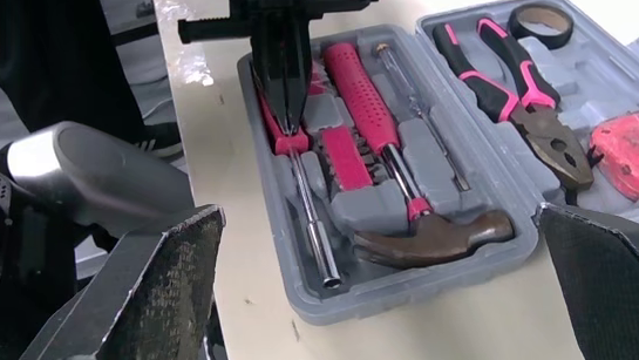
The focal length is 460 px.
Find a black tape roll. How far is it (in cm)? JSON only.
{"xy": [532, 14], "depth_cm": 32.9}
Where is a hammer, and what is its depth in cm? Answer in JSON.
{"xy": [436, 240], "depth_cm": 21.5}
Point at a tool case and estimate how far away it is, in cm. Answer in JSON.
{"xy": [606, 80], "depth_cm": 29.3}
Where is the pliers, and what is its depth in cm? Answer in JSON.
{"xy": [528, 108], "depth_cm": 27.1}
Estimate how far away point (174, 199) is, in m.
0.44
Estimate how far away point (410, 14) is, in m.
0.37
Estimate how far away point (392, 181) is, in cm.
23.9
